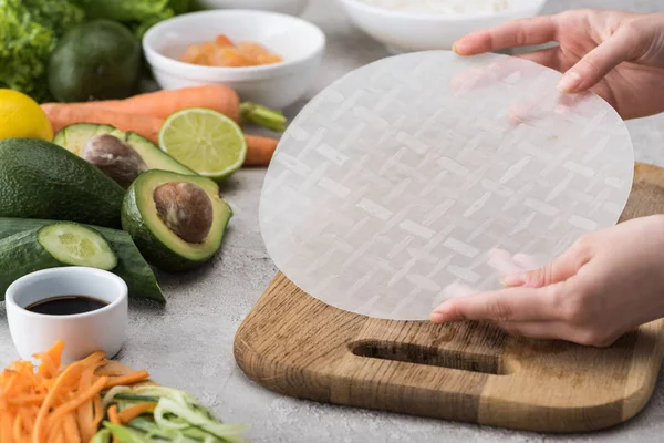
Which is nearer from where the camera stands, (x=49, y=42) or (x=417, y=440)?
(x=417, y=440)

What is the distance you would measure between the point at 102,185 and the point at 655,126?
149 centimetres

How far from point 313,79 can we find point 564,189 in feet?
4.14

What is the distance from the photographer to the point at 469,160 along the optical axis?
65.0 inches

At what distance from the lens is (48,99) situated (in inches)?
106

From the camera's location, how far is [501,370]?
4.81 feet

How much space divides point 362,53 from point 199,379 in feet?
6.14

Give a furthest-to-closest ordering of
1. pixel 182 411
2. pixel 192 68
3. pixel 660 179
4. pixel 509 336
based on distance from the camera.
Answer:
pixel 192 68 → pixel 660 179 → pixel 509 336 → pixel 182 411

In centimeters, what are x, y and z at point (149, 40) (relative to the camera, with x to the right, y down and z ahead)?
(-49, -49, 267)

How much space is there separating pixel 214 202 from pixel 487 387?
76 centimetres

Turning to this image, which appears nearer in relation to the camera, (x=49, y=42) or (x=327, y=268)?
(x=327, y=268)

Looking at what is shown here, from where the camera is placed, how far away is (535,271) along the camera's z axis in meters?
1.46

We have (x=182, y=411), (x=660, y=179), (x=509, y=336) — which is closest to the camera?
(x=182, y=411)

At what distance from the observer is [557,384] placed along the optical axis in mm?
1393

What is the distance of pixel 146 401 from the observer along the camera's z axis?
1339 millimetres

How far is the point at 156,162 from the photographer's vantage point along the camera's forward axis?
2051 mm

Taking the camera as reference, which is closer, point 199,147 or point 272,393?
point 272,393

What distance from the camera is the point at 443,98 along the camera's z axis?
5.68 feet

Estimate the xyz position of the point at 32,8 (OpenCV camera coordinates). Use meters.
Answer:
(-0.82, -0.58, 2.69)

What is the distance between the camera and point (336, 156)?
171 centimetres

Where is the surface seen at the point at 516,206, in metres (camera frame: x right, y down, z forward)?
(0.30, -0.02, 1.58)

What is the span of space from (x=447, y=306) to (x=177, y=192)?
58 centimetres

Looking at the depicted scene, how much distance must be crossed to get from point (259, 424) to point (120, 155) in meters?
0.80
